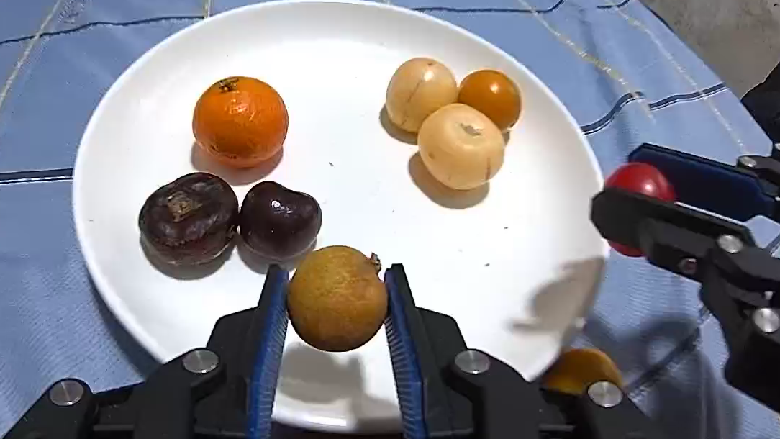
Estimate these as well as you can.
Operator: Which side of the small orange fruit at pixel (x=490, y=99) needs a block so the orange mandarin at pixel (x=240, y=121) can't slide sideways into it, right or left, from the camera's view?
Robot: Left.
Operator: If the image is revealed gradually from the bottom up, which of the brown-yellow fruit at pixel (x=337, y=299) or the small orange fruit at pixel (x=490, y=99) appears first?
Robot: The brown-yellow fruit.
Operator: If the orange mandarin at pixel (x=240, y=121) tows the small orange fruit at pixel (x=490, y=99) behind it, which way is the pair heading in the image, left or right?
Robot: Left.
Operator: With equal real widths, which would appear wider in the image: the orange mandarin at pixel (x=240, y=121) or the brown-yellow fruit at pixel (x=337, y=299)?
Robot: The brown-yellow fruit.
